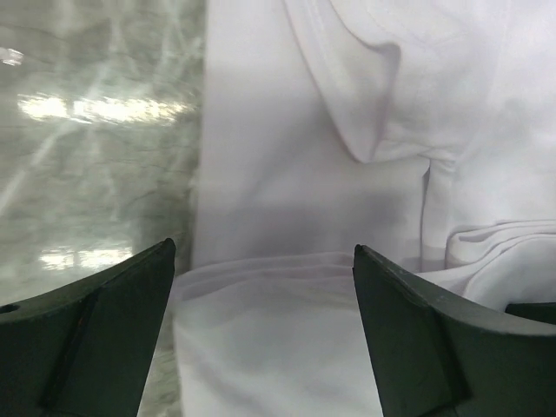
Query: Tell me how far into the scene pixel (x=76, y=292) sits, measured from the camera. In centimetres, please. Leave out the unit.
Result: 9.0
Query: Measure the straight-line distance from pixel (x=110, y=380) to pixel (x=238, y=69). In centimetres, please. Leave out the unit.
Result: 12.6
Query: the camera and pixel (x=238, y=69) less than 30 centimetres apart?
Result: Yes
